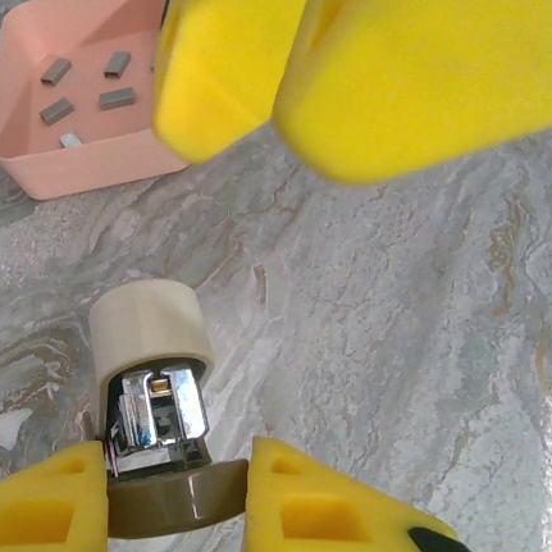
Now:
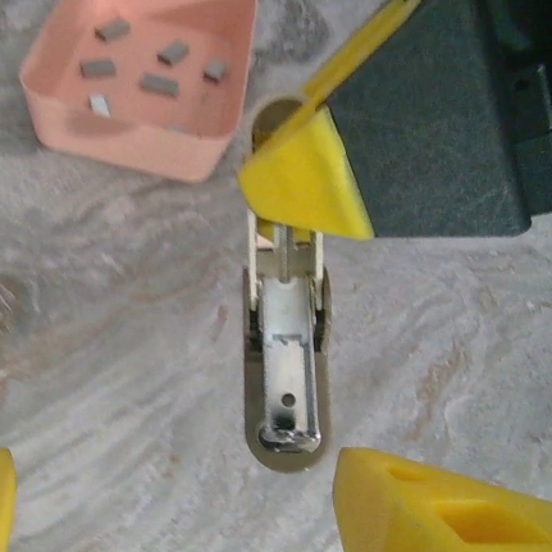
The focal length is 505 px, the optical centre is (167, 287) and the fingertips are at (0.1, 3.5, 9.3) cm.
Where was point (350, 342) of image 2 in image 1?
[397, 246]
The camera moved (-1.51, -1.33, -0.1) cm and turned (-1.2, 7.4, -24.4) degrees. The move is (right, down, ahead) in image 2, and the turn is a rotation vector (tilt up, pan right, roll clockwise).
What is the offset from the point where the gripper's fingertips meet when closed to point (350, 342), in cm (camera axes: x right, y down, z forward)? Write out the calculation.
Same point in image 1: (397, 246)
Lens distortion: small
Without the rotation = (397, 246) rotated by (1.2, -7.4, 24.4) degrees = (323, 319)
Shift in x = 323 - 350 = -27 px
Pixels from centre = 323 - 167 = 156 px
Depth = (focal length * move right - pixels from centre * move ahead) / shift = (505 * (-1.51) - 156 * (-0.1)) / (-27) = (-762.55 - (-15.6)) / (-27) = -746.95 / (-27) = 27.7 cm
Right of the camera = (x - centre x) * depth / focal length = (350 - 167) * 27.7 / 505 = 10.0 cm
Down from the camera = (y - centre y) * depth / focal length = (342 - 287) * 27.7 / 505 = 3.0 cm
From the fingertips = (right, down, depth) - fingertips = (10.0, 3.0, 27.7) - (0.1, 3.5, 9.3) = (9.9, -0.5, 18.4) cm
Would the fingertips close on that exact spot? no
